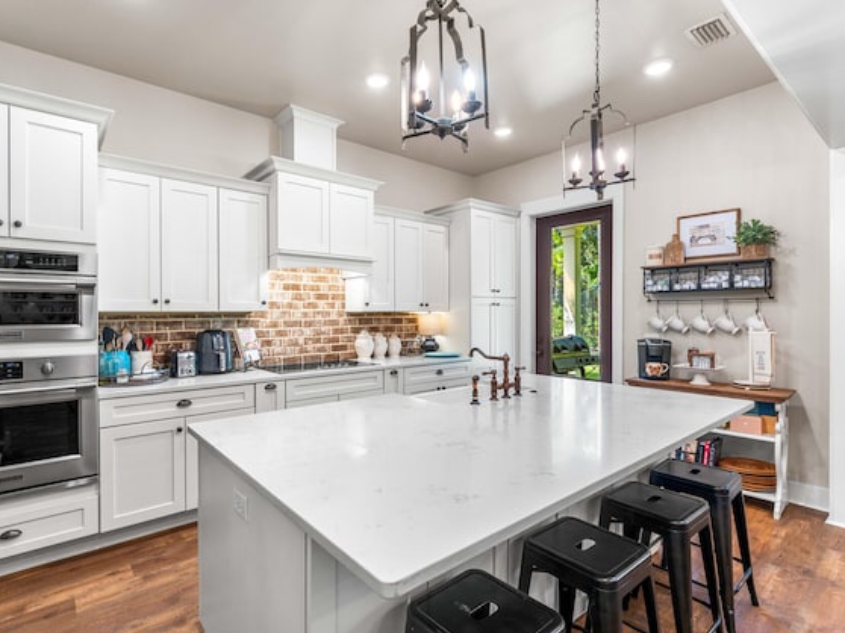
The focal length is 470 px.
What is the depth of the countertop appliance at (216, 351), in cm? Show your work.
Endpoints: (214, 329), (214, 374)
True span ≈ 32.0 cm
Span in the image = 374 - 329 = 45 px
Depth = focal length · true span / span in the image = 470 · 32.0 / 45 = 334.2 cm
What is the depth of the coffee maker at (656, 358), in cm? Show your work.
Endpoints: (654, 337), (654, 379)
True span ≈ 33.7 cm
Span in the image = 379 - 337 = 42 px
Depth = focal length · true span / span in the image = 470 · 33.7 / 42 = 377.1 cm
